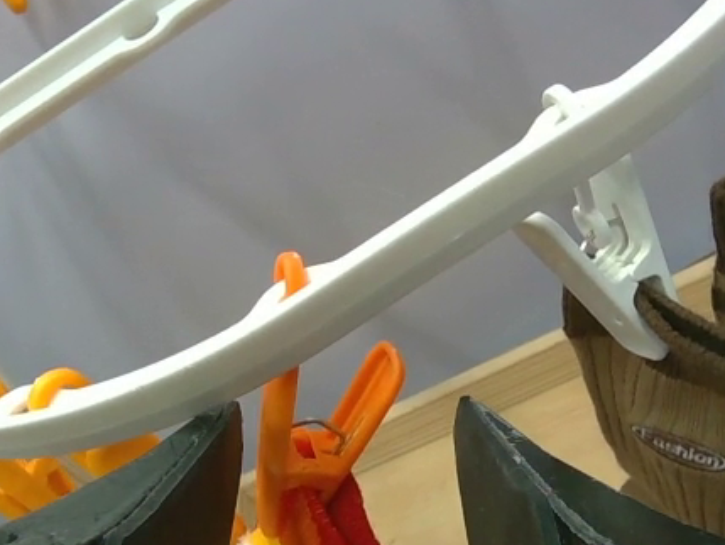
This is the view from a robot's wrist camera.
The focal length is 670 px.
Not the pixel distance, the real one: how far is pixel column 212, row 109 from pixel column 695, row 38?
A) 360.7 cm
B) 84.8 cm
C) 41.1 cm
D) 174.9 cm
C

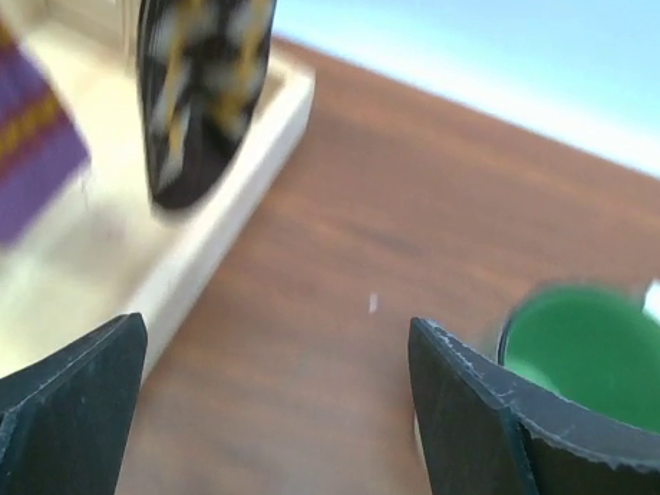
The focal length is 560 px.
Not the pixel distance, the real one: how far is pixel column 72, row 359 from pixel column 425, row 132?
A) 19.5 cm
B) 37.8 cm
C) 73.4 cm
B

